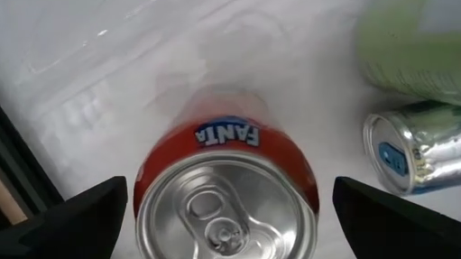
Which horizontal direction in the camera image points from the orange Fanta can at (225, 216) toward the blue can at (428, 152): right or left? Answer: right
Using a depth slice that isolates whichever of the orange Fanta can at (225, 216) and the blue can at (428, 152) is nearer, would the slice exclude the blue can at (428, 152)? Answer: yes
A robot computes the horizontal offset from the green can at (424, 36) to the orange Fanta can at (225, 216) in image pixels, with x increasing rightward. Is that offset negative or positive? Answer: negative
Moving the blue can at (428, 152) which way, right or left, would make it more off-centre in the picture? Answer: right
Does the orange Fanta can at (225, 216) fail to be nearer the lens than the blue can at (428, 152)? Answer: no
